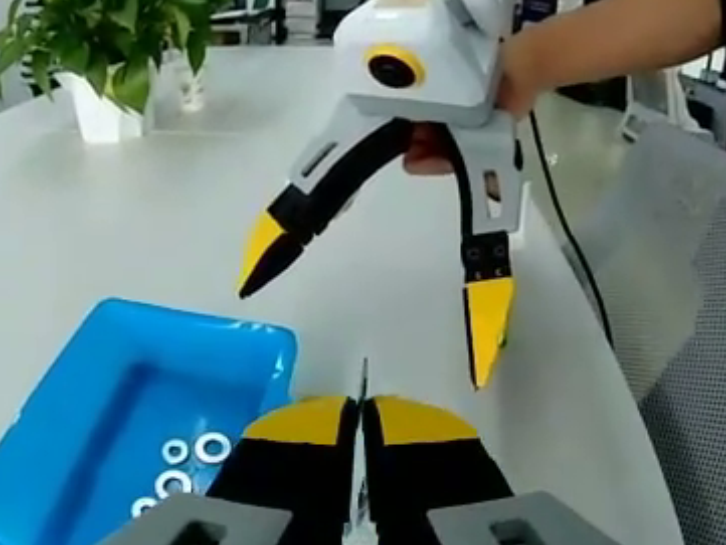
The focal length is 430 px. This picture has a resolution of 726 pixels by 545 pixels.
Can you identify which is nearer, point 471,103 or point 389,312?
point 471,103

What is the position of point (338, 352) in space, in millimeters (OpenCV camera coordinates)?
(-15, 53, 274)

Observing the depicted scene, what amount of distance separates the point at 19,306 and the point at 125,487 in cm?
19.9

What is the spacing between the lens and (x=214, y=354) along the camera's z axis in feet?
0.740

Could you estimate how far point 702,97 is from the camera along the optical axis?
9.030 ft

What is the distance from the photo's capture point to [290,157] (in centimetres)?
53.8

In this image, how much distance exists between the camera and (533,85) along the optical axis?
0.224 m

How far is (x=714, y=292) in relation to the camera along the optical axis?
225mm

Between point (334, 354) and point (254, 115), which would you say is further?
point (254, 115)

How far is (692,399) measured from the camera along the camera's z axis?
0.215 metres

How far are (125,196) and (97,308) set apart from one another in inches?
10.73

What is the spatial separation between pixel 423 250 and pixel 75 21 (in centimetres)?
53.8

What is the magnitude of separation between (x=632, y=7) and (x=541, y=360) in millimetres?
247

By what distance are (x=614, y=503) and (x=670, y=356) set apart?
13.0 centimetres

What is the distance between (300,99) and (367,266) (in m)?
0.570

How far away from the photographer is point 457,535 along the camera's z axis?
0.054 metres

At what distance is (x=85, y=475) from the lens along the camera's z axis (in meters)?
0.172

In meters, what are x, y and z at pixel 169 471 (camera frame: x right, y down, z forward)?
(-0.097, 0.106, 0.186)

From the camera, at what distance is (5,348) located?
227 millimetres

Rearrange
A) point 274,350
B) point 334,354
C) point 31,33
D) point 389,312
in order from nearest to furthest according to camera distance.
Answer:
point 274,350
point 334,354
point 389,312
point 31,33

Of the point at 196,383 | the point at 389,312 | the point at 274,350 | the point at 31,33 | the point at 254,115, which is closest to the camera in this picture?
the point at 274,350

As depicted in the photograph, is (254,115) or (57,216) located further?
(254,115)

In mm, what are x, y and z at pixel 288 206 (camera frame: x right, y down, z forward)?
(-41, -36, 230)
